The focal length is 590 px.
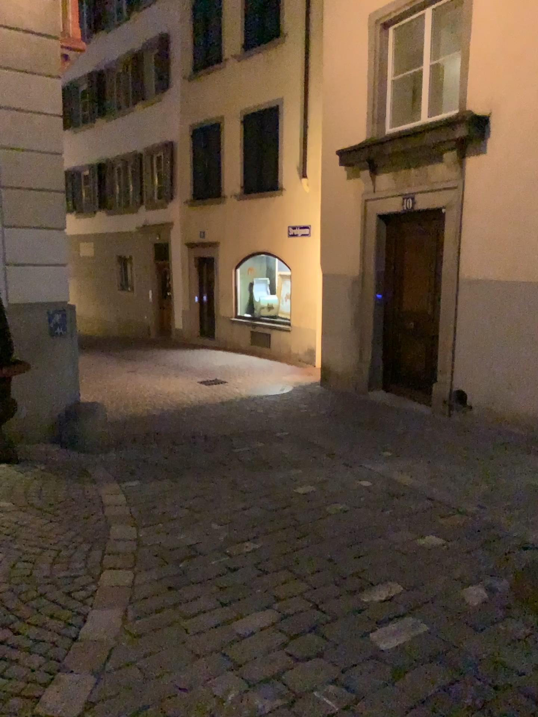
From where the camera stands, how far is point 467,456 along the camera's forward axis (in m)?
4.95

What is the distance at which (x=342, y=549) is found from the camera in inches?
127

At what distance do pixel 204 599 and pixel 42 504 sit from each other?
5.20 ft

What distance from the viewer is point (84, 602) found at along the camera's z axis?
8.61 ft

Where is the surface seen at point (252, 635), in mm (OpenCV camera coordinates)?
(-63, 1145, 2387)

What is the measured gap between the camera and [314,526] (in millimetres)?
3553

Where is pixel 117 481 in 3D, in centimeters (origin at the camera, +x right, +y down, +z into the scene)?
(-110, 96, 437)

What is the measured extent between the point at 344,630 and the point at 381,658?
0.72ft

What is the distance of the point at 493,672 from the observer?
7.05 ft

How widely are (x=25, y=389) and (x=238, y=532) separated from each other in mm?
2328

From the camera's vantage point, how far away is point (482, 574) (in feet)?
9.61

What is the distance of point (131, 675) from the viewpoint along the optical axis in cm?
214

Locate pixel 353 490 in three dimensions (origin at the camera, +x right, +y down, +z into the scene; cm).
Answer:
(60, 98, 419)

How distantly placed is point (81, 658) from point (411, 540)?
6.13ft

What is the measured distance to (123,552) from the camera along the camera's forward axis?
125 inches

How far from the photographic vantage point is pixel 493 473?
4527 millimetres
